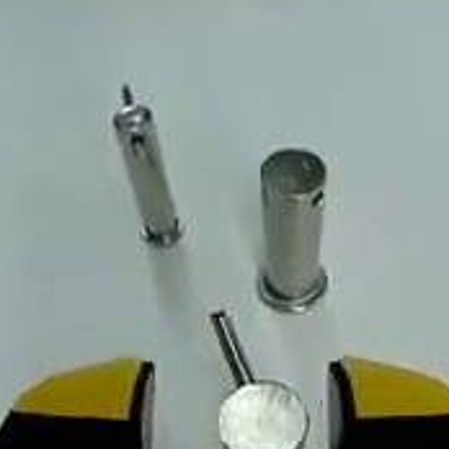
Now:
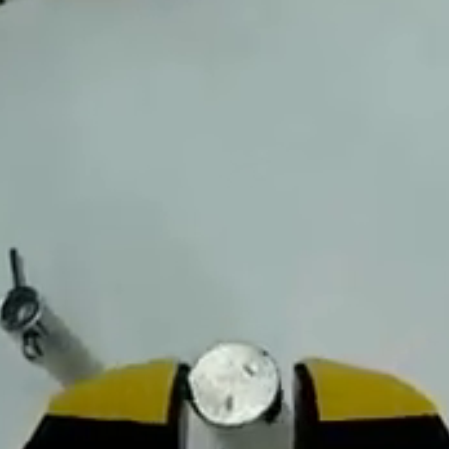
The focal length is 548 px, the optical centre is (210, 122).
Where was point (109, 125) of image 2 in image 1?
[187, 37]
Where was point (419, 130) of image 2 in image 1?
[443, 76]
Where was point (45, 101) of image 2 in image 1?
[129, 13]
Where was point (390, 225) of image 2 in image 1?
[411, 139]
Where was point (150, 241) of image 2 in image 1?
[217, 124]
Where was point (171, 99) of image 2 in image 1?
[241, 24]
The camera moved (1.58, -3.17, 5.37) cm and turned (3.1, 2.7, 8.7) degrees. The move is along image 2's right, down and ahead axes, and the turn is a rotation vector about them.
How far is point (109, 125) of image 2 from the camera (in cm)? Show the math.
Same point in image 1: (187, 37)
Lens distortion: small
Without the rotation = (187, 37) rotated by (-3.1, -2.7, -8.7) degrees = (151, 73)
Shift in y = 73 - 125 = -52 px
Pixels from centre = 73 - 122 = -49 px
Depth = (focal length * move down - pixels from centre * move ahead) / shift = (548 * (-3.17) - (-49) * 5.37) / (-52) = (-1737.16 - (-263.13)) / (-52) = -1474.03 / (-52) = 28.3 cm
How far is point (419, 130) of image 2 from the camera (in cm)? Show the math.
Same point in image 1: (443, 76)
Lens distortion: too large to triangulate
Depth by eye ~ 23.8 cm
